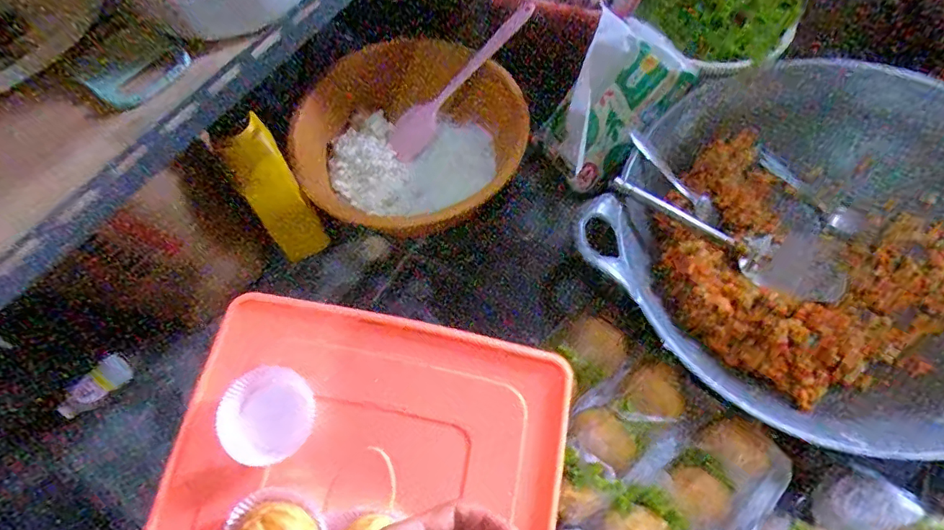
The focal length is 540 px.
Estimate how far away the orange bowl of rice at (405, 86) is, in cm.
68.4
